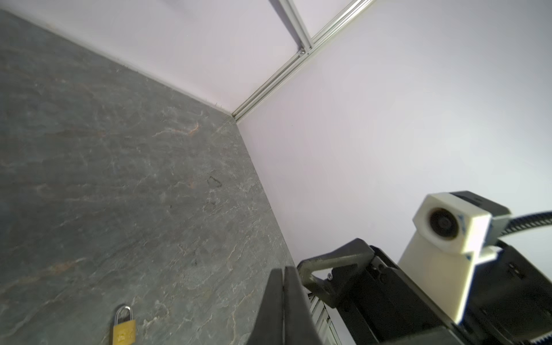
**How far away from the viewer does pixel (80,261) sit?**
24.6 centimeters or so.

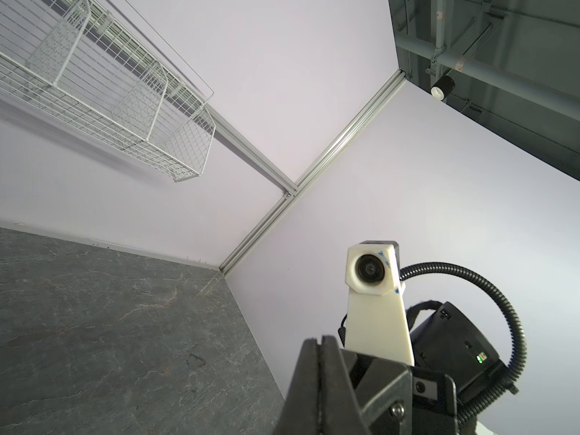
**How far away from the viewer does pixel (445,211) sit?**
67.4 centimeters or so.

